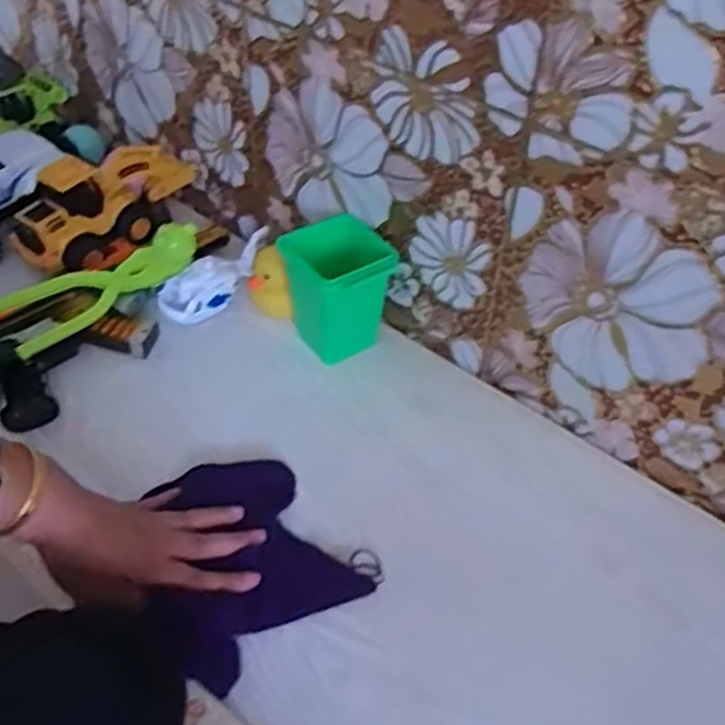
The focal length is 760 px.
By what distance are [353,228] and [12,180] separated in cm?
38.1

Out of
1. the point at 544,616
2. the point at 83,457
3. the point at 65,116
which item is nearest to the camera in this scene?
the point at 544,616

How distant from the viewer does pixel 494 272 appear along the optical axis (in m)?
0.644

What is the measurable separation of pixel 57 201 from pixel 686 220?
1.956 feet

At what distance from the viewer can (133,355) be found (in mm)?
727

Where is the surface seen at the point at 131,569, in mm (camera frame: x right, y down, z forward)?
(-154, 139, 520)

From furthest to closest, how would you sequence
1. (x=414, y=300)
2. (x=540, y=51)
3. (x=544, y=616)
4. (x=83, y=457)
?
(x=414, y=300) > (x=83, y=457) > (x=544, y=616) > (x=540, y=51)

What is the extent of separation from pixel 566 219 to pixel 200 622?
1.283 ft

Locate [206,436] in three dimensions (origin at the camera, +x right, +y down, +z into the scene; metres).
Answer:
(-0.138, 0.065, 0.679)

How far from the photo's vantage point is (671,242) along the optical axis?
0.516 m

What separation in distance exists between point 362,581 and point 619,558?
0.662ft

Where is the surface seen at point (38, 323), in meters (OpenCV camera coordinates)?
(-0.301, -0.037, 0.717)

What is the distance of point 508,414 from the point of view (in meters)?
0.696

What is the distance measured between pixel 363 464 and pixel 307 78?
1.121ft

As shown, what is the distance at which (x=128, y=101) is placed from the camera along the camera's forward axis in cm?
87.7

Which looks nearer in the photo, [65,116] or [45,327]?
[45,327]

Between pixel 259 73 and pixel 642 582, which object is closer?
pixel 642 582

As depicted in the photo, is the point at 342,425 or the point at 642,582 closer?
the point at 642,582

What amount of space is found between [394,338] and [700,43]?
40.2cm

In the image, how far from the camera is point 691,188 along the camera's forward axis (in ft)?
1.590

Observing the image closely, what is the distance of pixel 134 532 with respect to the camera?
20.94 inches

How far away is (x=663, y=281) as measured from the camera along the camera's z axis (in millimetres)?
536

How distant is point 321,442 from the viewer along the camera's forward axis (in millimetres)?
675
